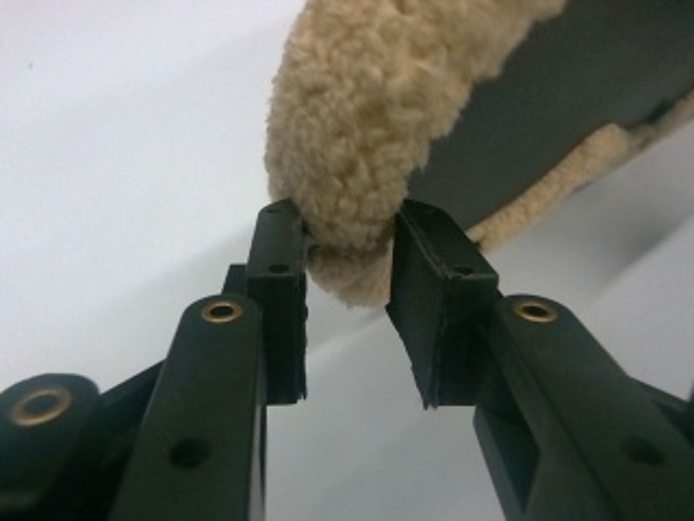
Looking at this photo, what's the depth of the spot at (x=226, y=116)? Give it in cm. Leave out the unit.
24.7

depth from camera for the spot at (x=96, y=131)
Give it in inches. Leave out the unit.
9.4

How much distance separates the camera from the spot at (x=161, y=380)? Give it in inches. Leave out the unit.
2.4

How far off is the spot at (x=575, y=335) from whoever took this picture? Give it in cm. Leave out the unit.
7.3

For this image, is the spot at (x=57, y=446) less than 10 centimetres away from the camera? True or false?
True.

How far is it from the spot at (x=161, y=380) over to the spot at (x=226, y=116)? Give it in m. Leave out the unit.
0.212

